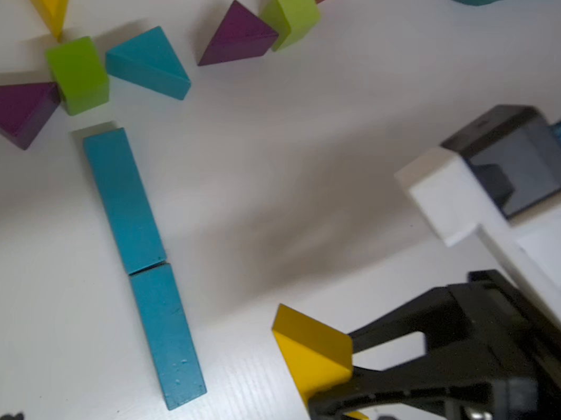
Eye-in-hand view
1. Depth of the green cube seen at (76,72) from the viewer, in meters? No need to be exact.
0.20 meters
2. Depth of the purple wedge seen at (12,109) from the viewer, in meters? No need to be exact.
0.18 meters
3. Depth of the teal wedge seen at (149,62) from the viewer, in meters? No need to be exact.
0.22 meters
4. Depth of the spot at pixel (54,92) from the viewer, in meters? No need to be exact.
0.20 meters
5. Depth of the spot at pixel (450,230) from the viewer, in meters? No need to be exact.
0.15 meters
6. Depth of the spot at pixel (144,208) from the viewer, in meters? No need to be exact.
0.23 meters
